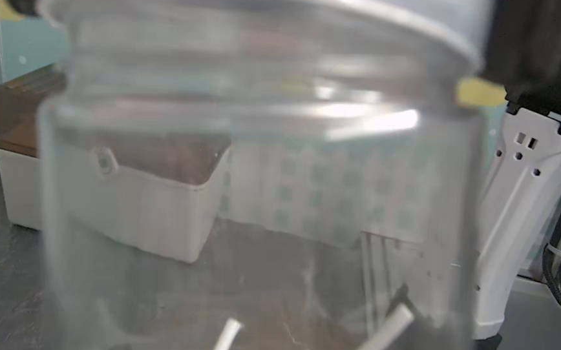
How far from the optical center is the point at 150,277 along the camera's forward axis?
5.8 cm

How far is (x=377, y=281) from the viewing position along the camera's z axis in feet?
0.208

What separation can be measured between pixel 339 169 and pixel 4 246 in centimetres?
71.7

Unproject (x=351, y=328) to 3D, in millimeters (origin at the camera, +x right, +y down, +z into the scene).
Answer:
(10, 20, 64)

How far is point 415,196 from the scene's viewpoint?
0.062m

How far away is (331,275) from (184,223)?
21 millimetres

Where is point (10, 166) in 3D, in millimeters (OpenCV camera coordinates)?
(-398, -13, 610)

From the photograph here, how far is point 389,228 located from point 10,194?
0.720m

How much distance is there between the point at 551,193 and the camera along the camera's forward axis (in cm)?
38.4

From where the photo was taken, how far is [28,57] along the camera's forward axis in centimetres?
74.5

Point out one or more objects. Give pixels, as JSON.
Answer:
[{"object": "tall clear plastic jar", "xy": [258, 223]}]

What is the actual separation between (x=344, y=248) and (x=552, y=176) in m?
0.380

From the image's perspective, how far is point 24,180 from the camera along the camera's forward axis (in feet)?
2.029

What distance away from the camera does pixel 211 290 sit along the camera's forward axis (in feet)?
0.199

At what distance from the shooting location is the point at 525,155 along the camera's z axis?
0.380 meters
